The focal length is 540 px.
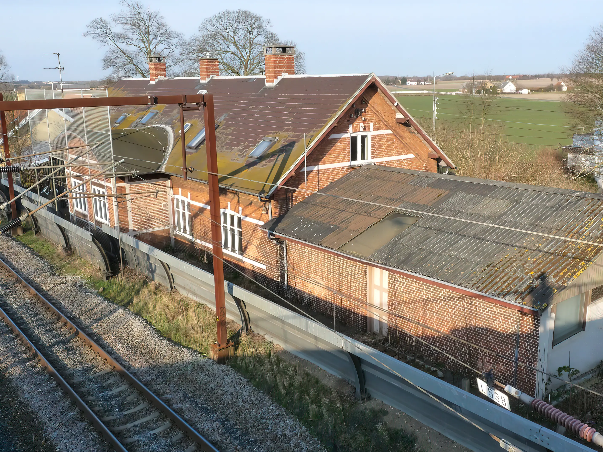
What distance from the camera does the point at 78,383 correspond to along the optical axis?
39.4ft

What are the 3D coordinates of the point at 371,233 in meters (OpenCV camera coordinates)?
(1.73, 0.17, 13.18)

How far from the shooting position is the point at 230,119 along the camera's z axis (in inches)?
818

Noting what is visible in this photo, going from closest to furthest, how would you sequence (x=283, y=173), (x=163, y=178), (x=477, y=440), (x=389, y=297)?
(x=477, y=440) → (x=389, y=297) → (x=283, y=173) → (x=163, y=178)

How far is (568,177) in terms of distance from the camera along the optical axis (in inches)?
1167

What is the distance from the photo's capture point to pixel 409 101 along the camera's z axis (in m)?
64.4

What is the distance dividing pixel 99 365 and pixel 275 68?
520 inches

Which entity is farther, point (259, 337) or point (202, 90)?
point (202, 90)

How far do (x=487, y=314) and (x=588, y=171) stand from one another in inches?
185

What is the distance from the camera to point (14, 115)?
32914 millimetres

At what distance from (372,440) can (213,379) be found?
4.03 metres

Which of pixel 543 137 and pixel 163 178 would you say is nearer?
pixel 163 178

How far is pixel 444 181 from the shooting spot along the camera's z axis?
14291mm

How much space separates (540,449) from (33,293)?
50.9ft

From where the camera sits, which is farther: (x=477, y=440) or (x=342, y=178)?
(x=342, y=178)

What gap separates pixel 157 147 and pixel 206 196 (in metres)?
4.57

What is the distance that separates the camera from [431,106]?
52.8 meters

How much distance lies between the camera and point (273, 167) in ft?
53.2

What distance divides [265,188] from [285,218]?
1.05 metres

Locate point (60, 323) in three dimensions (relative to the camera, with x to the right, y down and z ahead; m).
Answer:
(-6.55, 2.66, 15.20)

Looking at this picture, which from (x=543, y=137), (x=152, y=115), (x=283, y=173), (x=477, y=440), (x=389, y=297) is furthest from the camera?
(x=543, y=137)

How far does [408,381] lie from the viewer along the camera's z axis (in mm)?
8984

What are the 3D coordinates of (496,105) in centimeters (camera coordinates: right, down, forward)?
(1381, -853, 3744)
